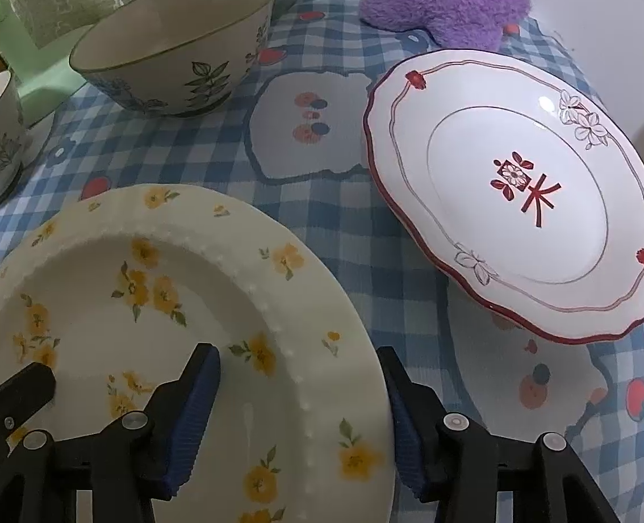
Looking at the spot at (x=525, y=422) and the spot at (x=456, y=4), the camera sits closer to the spot at (x=525, y=422).
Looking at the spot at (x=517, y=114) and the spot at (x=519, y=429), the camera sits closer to the spot at (x=519, y=429).
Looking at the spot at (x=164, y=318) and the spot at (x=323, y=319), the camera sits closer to the spot at (x=323, y=319).
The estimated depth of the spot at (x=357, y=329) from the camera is 4 inches.
